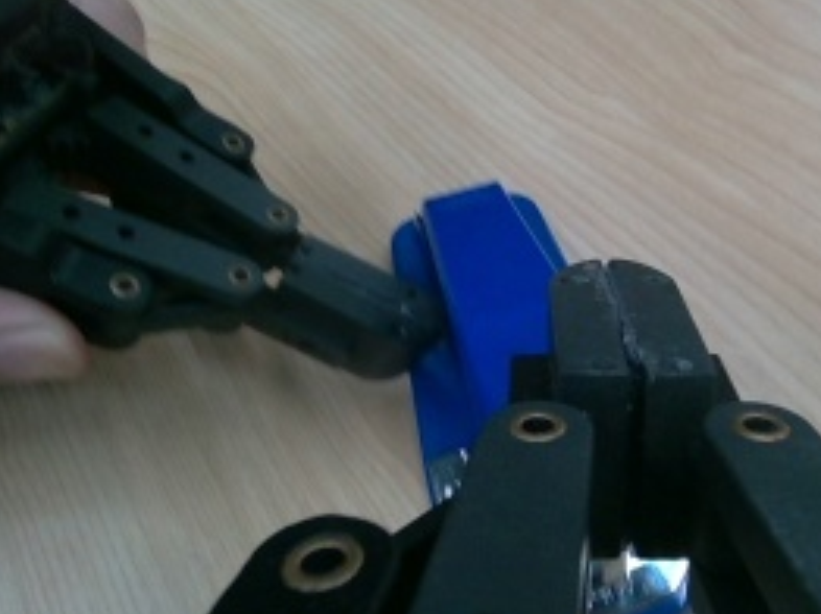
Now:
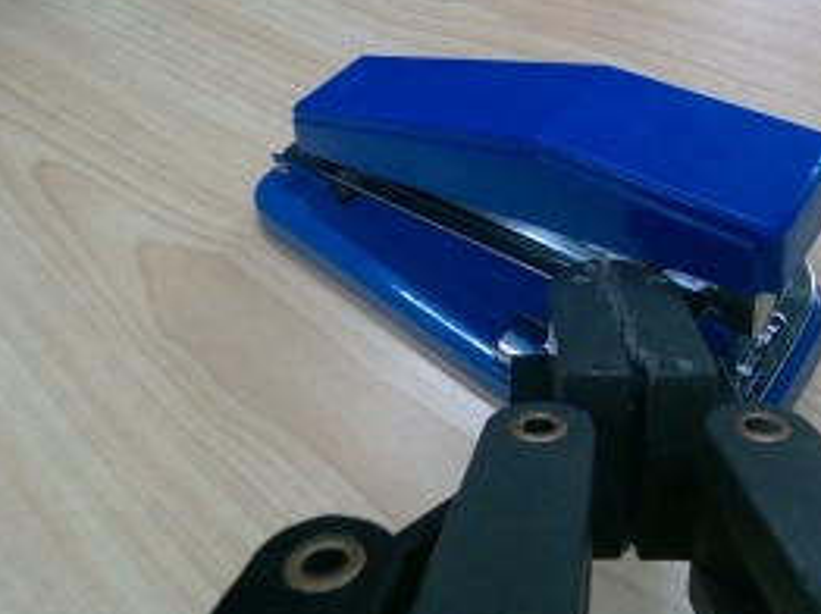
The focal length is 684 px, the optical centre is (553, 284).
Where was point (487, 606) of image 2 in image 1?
on the gripper
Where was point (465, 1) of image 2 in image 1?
[615, 98]
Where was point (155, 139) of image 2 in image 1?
[338, 178]
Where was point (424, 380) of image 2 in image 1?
hidden
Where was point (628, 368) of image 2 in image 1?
on the gripper
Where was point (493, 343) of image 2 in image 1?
hidden
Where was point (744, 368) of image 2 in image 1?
hidden
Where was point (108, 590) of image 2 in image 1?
hidden
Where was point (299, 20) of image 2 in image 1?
[470, 85]
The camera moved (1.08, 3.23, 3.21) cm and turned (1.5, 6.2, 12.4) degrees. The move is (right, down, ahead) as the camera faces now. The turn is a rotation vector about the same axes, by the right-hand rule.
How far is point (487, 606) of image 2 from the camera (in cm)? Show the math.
In image 1: it moves with the camera, so can't triangulate
Depth ≈ 4.9 cm
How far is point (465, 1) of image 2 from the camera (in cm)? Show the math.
In image 1: (615, 98)
Lens distortion: small
With the camera's turn undone = (615, 98) rotated by (-1.5, -6.2, -12.4) degrees = (502, 116)
Shift in y = 116 − 1 = 115 px
Pixels from centre = 116 − 284 = -168 px
Depth = (focal length × move down − pixels from centre × move ahead) / shift = (684 × 3.23 − (-168) × 3.21) / 115 = (2209.32 − (-539.28)) / 115 = 2748.6 / 115 = 23.9 cm
